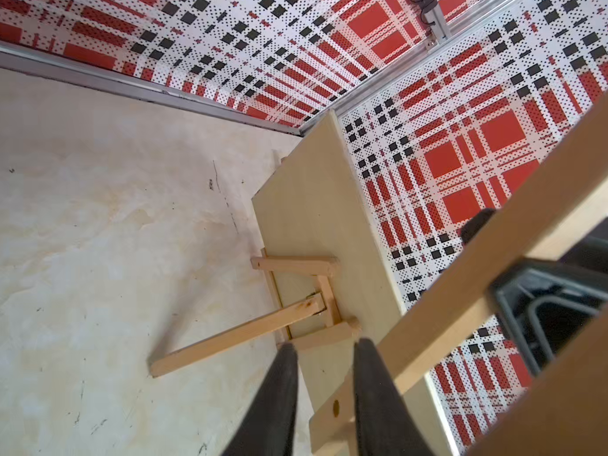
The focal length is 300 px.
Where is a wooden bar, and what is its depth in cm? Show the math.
Pixel: (306, 308)
Edge pixels: (150, 371), (322, 301)
Apparent span = √((322 - 150)² + (371 - 301)²) = 186 px
Actual span ≈ 23.4 cm
Depth = focal length · actual span / apparent span = 300 · 23.4 / 186 = 37.7 cm
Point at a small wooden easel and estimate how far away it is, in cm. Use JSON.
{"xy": [321, 267], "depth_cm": 35.8}
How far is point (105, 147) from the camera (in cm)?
43.4
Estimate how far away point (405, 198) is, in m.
0.796
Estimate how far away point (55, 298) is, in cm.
33.2
